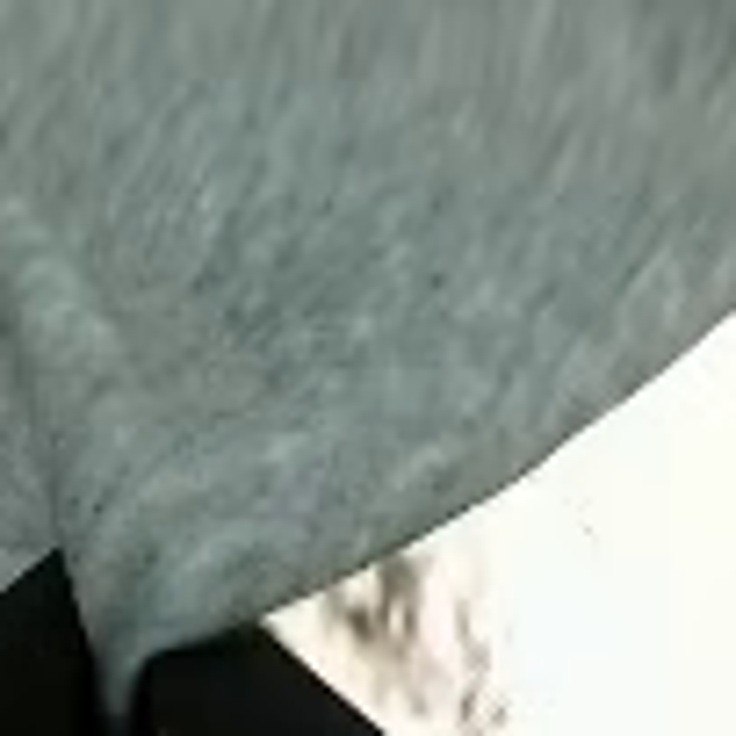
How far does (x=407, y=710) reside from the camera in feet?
0.764

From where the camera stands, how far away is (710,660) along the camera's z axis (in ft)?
0.731

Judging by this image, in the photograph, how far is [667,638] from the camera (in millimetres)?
224

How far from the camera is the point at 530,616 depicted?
229mm

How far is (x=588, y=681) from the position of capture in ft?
0.745

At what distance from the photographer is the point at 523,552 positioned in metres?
0.228

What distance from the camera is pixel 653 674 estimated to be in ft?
0.738

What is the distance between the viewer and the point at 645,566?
224 millimetres

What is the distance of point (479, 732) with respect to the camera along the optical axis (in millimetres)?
231
